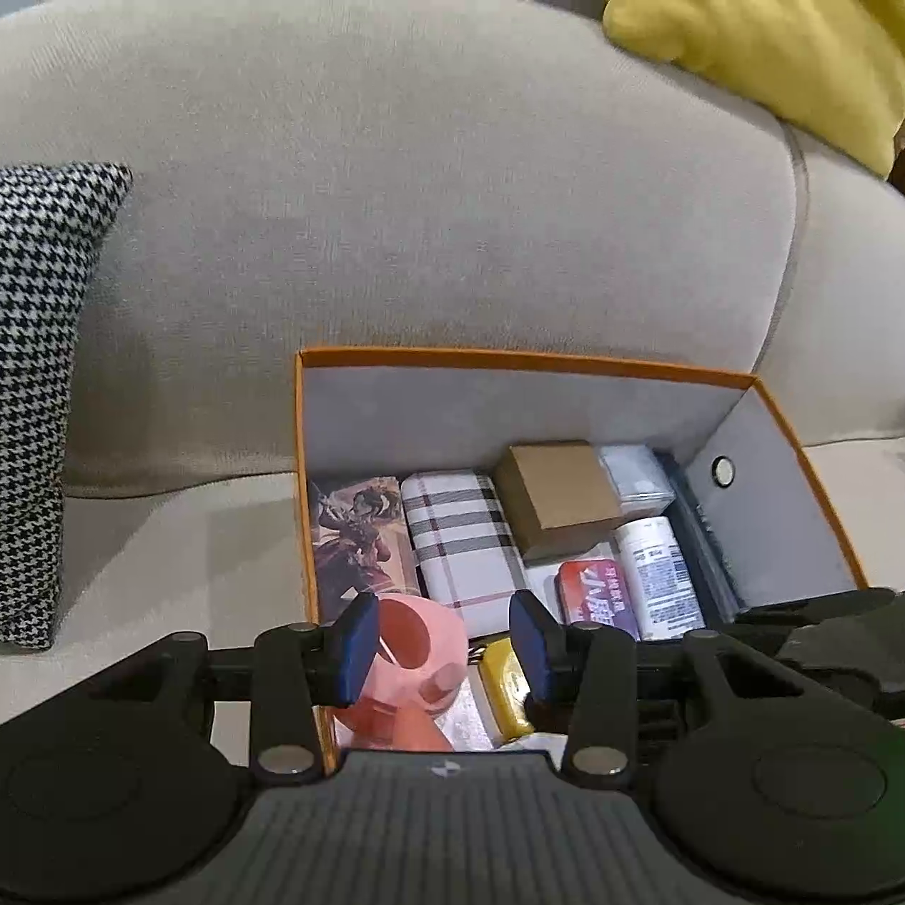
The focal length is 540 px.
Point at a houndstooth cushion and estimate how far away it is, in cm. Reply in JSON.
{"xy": [3, 369], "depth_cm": 15.4}
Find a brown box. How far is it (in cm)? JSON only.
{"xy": [555, 492], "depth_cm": 29.7}
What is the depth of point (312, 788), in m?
0.06
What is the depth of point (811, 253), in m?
0.34
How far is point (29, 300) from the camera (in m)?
0.15
